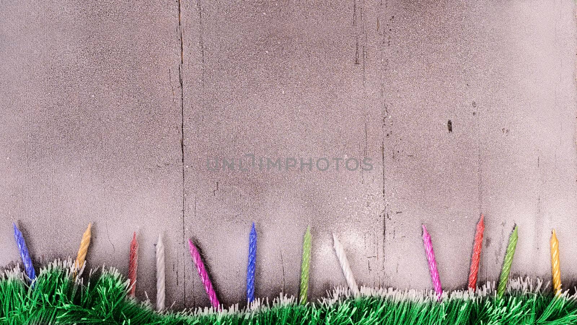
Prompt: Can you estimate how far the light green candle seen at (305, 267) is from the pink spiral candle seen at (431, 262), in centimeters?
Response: 7.8 centimeters

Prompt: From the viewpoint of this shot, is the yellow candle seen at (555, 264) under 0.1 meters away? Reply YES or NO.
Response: NO

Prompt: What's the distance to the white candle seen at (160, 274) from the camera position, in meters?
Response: 0.221 meters

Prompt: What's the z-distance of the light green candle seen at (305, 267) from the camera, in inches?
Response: 8.8 inches

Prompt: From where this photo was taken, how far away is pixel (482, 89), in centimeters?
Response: 23.3 centimeters

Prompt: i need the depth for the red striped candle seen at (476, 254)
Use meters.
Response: 0.226 meters

